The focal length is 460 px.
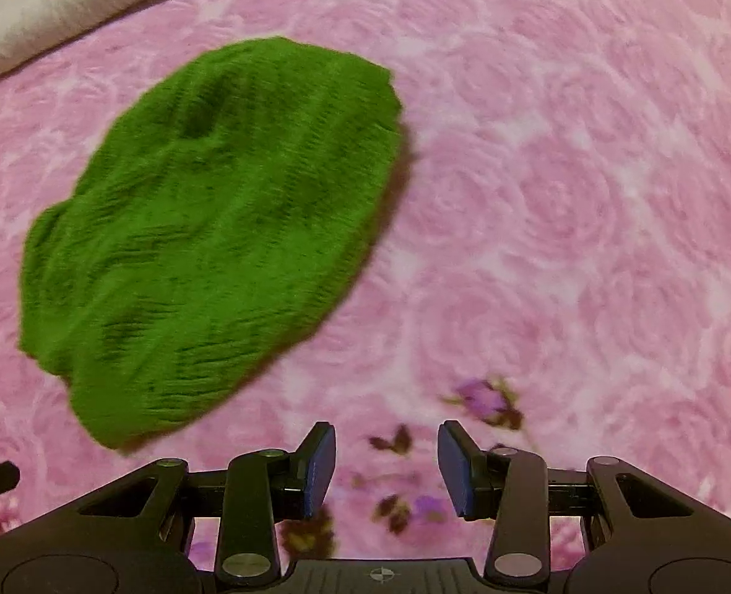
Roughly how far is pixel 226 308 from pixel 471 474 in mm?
287

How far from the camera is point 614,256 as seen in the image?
34.1 cm

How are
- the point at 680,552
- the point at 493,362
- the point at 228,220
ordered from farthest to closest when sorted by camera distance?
1. the point at 228,220
2. the point at 493,362
3. the point at 680,552

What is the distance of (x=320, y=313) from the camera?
36.0 centimetres

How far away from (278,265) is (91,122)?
15.89 inches

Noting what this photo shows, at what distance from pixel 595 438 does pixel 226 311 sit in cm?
29.1

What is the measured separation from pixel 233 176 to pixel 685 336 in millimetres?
415

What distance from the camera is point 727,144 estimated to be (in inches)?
14.15

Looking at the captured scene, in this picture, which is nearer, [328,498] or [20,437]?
[328,498]

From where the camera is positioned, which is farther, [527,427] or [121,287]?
[121,287]

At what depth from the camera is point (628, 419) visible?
0.291m

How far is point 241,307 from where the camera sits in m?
0.345

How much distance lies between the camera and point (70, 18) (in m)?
0.572

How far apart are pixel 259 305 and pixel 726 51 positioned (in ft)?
2.122

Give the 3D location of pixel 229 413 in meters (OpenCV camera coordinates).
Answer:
(-0.108, 0.091, 0.347)

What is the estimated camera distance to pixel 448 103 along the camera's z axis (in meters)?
0.428

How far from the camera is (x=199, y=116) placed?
399 millimetres

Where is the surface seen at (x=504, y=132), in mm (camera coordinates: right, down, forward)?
(129, -156, 405)

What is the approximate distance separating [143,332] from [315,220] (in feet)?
0.552

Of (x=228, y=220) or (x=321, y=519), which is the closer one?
(x=321, y=519)

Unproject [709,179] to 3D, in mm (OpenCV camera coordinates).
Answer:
(333, -121, 350)

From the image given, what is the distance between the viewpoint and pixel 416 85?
443mm

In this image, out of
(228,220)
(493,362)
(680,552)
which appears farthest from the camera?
(228,220)
